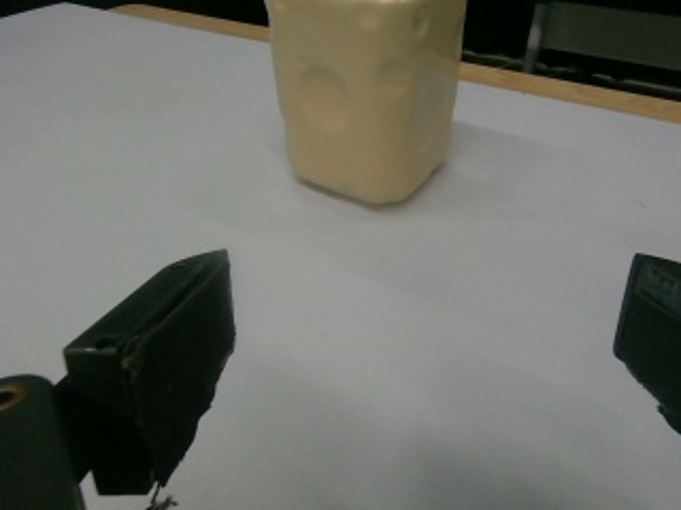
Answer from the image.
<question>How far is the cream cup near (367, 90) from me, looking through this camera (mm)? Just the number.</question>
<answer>212</answer>
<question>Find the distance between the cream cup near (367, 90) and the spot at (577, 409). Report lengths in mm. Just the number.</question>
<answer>161</answer>
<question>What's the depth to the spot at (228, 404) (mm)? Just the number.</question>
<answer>179</answer>
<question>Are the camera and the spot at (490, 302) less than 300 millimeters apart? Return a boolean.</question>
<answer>True</answer>
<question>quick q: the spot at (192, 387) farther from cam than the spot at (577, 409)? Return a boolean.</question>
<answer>False</answer>
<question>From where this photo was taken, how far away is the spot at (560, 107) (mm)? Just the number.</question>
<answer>353</answer>
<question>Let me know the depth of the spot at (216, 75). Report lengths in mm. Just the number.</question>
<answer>425</answer>
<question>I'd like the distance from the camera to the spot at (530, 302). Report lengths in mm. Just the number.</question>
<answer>206</answer>
